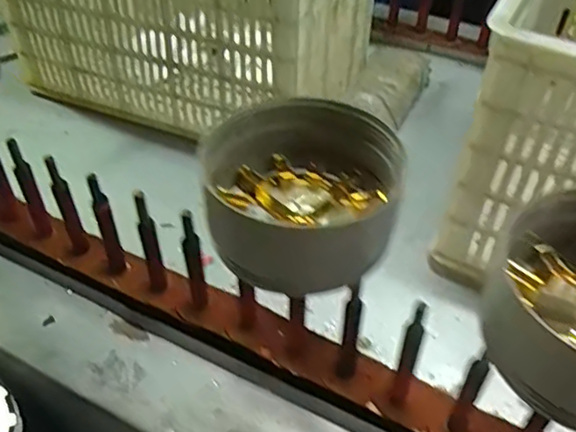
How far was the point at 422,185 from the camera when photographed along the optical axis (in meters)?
0.99

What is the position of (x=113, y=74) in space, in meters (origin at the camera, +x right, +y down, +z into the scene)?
(-0.252, -0.204, 0.860)

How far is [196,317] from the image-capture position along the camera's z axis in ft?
1.92

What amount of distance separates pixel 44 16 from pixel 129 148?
8.45 inches

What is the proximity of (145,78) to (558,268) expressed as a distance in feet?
1.97

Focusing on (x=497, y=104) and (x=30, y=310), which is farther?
(x=30, y=310)

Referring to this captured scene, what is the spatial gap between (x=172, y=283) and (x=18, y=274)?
0.20 m

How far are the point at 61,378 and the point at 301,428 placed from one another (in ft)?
0.78

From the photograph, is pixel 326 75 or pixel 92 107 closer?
pixel 326 75

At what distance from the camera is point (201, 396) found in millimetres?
546

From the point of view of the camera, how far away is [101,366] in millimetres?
567

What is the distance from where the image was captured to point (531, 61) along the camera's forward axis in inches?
18.70

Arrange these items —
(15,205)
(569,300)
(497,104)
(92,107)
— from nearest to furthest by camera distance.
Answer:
(569,300) < (497,104) < (15,205) < (92,107)

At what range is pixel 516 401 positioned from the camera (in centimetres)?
54.0

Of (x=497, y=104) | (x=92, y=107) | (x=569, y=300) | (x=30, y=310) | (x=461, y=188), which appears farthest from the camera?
(x=92, y=107)

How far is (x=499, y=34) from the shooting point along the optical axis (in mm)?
479

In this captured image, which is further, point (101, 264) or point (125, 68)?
point (125, 68)

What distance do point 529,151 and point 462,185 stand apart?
70mm

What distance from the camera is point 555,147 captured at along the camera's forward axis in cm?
51.5

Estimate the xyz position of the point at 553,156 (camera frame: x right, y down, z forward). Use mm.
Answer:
(232, -52, 520)

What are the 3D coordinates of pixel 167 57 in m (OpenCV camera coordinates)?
(-0.155, -0.205, 0.768)

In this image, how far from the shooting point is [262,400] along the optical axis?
542 millimetres

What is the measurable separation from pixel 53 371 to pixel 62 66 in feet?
1.55
